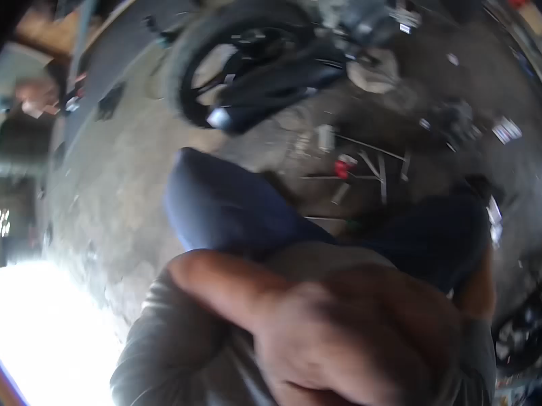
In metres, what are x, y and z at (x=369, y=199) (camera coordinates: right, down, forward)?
(0.338, -0.013, 0.664)

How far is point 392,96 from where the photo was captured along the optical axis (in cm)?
64.1

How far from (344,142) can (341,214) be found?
0.854 feet

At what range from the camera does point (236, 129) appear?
0.43 metres

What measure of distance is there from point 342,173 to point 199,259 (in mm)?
588

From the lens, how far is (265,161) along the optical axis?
0.76 m

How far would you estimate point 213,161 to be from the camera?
38.9cm

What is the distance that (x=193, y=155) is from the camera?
0.38 metres

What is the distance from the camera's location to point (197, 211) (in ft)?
1.17

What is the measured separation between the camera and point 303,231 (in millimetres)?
434

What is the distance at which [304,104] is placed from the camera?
27.57 inches

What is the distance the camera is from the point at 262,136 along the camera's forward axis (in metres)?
0.76

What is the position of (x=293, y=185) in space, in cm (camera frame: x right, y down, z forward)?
(8.0, -6.1, 72.4)

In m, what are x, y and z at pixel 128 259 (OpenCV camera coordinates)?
(-0.786, 0.306, 0.916)

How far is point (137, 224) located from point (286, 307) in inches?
39.38
